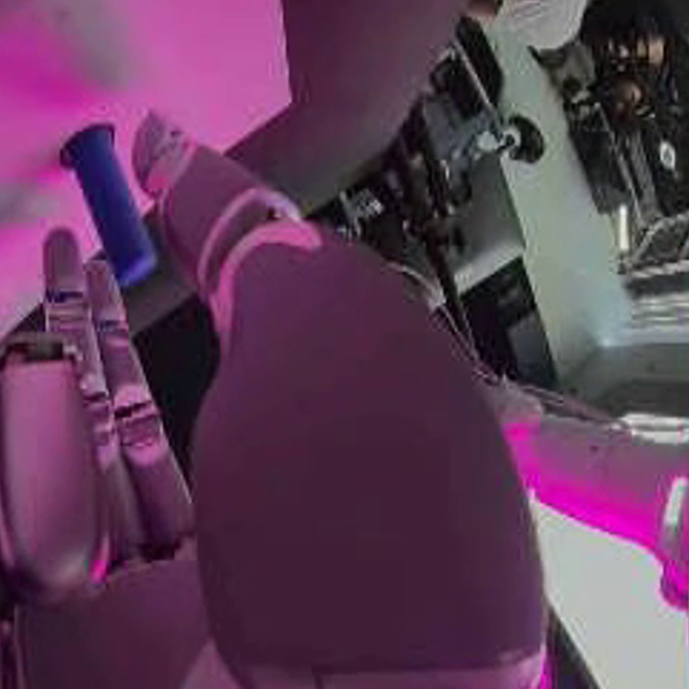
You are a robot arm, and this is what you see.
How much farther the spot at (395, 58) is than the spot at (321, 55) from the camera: 7.1 cm.
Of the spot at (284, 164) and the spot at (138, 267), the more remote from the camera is the spot at (284, 164).
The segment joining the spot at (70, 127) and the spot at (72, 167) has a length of 1.2 cm.
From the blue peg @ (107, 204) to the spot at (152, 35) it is 4.6 cm.
